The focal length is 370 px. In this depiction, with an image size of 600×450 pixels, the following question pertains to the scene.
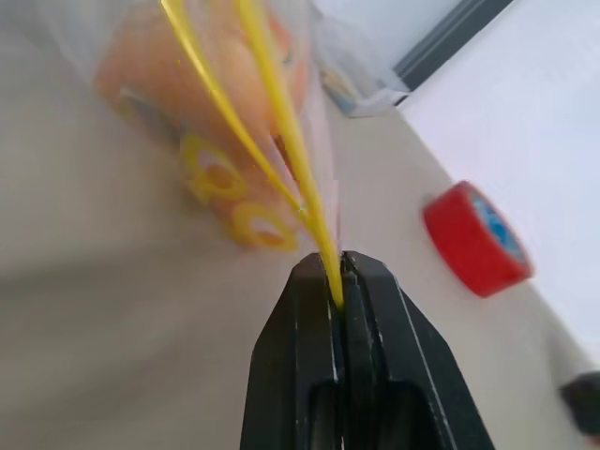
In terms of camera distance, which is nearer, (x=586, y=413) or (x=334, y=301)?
(x=334, y=301)

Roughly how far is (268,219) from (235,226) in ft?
0.063

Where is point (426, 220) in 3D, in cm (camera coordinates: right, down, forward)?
(13.5, -0.7, 38.3)

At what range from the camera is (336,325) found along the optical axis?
66 millimetres

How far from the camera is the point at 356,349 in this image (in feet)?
0.202

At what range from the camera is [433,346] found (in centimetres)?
6.2

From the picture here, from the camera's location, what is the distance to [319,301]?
0.068m

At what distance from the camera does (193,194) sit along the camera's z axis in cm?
17.0

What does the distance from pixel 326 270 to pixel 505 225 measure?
1.285 ft

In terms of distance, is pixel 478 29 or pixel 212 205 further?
pixel 478 29

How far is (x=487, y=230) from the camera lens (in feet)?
1.121

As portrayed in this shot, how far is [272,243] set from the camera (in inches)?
6.71

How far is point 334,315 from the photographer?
0.223 feet

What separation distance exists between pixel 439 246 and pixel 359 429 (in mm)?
334

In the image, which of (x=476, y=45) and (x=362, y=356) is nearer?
(x=362, y=356)

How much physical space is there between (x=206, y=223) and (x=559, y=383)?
0.409 meters

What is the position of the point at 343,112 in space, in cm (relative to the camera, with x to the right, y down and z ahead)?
(5.0, -12.1, 38.9)

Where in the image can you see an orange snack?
(158, 66)
